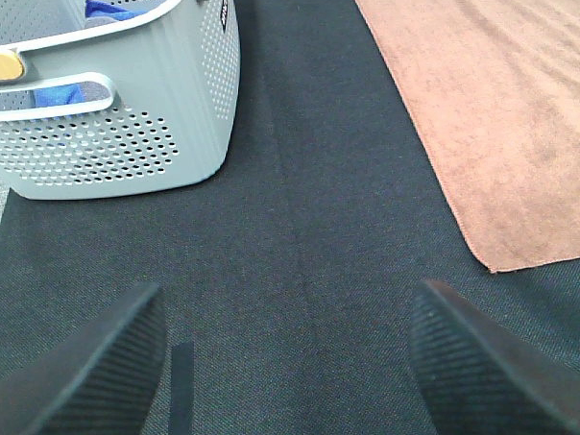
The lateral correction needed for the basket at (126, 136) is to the left.
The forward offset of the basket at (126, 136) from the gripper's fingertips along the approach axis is 297 mm.
